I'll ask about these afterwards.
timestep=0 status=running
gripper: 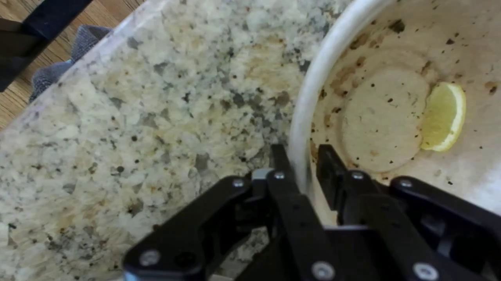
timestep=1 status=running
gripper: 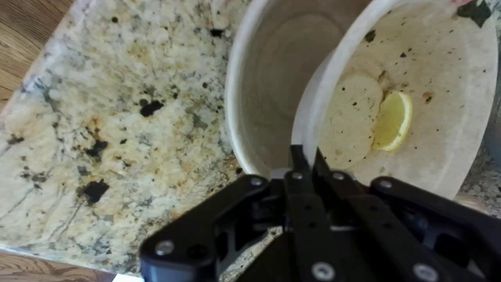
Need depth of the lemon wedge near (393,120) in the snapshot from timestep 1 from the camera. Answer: It's roughly 248 mm from the lens.
